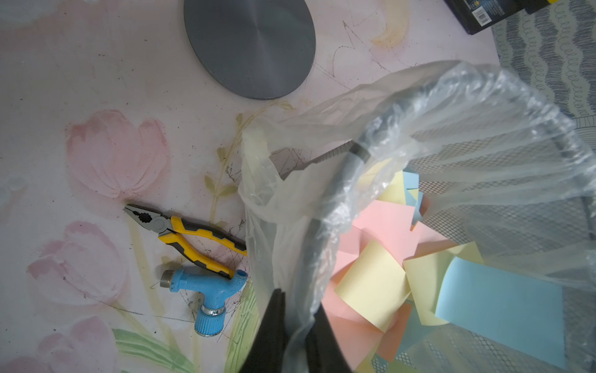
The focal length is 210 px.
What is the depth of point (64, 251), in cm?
25.2
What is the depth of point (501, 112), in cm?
13.0
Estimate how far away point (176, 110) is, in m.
0.291
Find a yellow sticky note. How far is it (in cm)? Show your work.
Pixel: (373, 288)
Edge pixels: (357, 312), (397, 261)
Size in pixels = √((397 − 357)² + (312 − 261)²) = 65 px
Real size ≈ 5.9 cm
Distance = focal length × real size ÷ size in pixels = 210 × 5.9 ÷ 65 = 19.1 cm
